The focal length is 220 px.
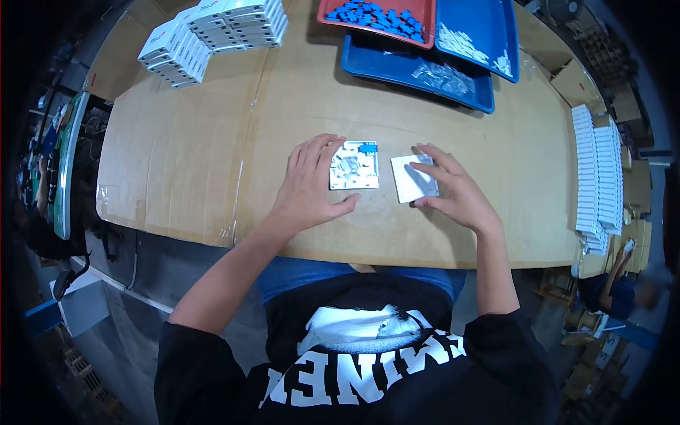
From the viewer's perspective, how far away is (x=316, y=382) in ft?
0.731

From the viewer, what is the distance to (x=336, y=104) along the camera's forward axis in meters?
0.388

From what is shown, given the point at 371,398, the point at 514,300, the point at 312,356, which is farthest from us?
the point at 514,300

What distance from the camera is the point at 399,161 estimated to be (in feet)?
1.304

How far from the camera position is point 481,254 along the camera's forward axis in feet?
1.094

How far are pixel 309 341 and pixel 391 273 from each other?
0.230 metres

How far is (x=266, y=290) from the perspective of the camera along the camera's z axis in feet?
1.445

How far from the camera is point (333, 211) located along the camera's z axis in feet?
1.173

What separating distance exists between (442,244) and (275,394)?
39.9 centimetres

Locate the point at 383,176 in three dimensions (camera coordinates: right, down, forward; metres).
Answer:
(0.070, -0.078, 0.400)

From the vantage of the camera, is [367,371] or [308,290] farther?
[308,290]

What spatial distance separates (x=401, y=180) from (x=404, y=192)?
0.96 inches

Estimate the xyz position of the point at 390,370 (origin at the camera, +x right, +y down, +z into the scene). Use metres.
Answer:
(0.065, 0.222, 0.257)

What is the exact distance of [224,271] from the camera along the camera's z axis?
0.874 feet

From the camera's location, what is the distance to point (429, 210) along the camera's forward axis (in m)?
0.415

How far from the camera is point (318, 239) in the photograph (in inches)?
15.86

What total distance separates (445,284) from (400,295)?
135 millimetres

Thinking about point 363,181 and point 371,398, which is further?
point 363,181

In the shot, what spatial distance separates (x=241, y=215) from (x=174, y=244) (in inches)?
37.17

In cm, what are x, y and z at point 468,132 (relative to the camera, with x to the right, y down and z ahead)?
(27.9, -19.6, 41.2)

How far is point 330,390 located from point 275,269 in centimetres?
28.0

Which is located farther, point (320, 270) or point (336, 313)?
point (320, 270)

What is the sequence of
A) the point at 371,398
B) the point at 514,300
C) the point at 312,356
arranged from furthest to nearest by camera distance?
the point at 514,300, the point at 312,356, the point at 371,398
